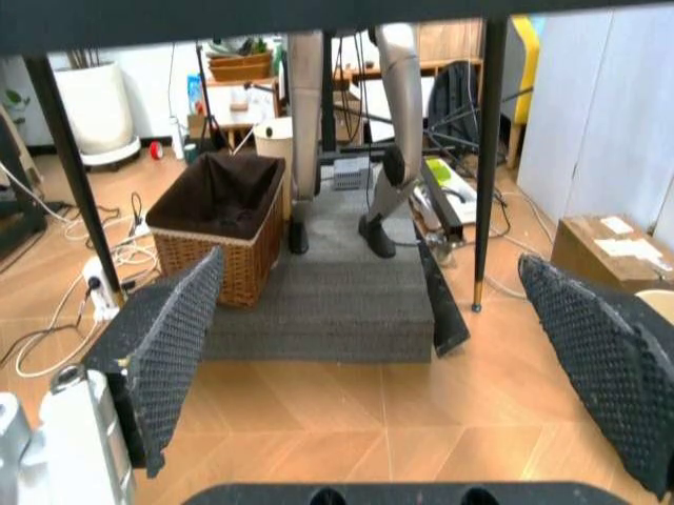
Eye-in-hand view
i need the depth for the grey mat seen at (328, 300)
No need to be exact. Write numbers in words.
one hundred five centimetres
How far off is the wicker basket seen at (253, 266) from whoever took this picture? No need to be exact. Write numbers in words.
one hundred centimetres
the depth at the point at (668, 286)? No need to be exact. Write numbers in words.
eighty-eight centimetres
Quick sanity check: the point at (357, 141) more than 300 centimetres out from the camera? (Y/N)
N
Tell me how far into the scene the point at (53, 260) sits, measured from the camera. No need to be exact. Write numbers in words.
one hundred fifty-two centimetres
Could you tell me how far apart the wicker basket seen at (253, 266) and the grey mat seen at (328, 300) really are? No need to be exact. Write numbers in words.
twenty-four centimetres
